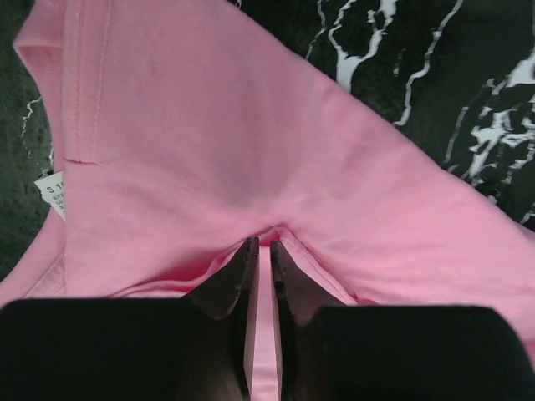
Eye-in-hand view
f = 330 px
[INFO] the size tag forward distance from tips along the gripper's pointing direction: 2 cm
